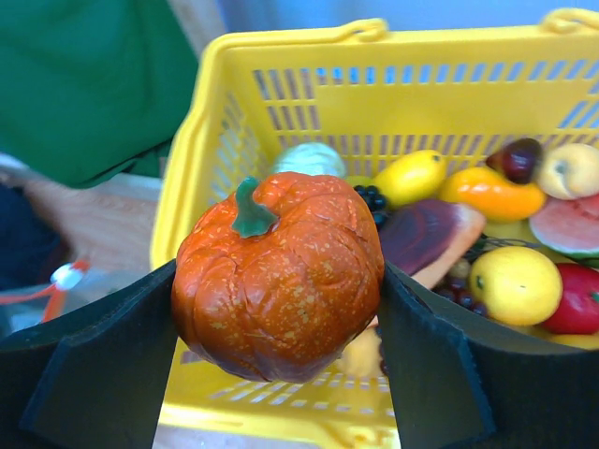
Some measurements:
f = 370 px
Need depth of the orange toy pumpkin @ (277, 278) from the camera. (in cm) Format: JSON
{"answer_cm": 10.6}
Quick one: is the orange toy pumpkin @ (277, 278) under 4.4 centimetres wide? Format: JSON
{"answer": false}
